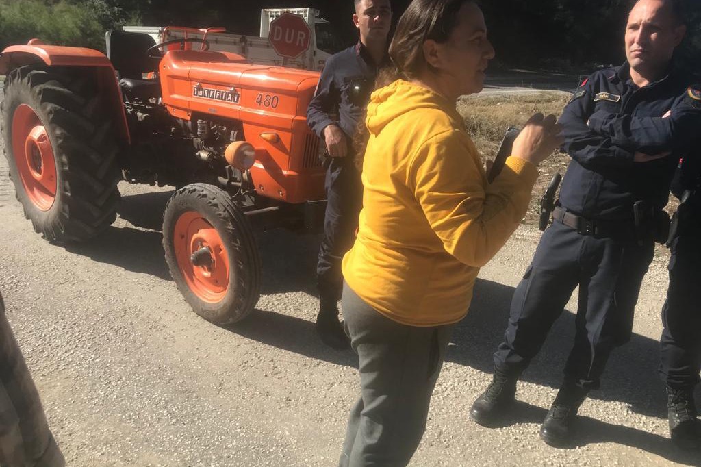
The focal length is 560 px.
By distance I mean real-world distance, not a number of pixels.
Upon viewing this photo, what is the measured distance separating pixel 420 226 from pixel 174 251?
2384 millimetres

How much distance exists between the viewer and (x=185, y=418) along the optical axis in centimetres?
251

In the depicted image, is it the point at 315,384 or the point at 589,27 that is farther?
the point at 589,27

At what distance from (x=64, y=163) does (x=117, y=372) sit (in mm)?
1778

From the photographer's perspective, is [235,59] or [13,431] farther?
[235,59]

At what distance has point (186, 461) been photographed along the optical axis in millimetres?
2271

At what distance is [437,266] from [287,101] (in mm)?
2075

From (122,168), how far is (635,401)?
370cm

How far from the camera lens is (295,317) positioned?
3.50m

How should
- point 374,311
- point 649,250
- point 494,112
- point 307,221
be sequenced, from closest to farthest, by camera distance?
point 374,311
point 649,250
point 307,221
point 494,112

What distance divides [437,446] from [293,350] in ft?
3.32

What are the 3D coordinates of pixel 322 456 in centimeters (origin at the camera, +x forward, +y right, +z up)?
(234, -12, -93)

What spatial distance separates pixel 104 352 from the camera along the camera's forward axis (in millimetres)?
2982

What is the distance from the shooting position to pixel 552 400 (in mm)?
2789

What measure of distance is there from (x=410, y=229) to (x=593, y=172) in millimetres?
1234

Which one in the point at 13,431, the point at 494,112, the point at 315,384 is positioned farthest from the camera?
the point at 494,112

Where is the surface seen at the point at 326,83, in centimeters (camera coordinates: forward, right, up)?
(296, -13, 80)

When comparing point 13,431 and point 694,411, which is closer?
point 13,431

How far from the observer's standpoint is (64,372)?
9.16ft

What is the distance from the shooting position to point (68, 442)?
92.0 inches

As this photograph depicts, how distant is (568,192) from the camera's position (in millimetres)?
2473

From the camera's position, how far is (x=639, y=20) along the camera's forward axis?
2.26 m

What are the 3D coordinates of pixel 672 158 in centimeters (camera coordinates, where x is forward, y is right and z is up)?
(229, 132, 31)
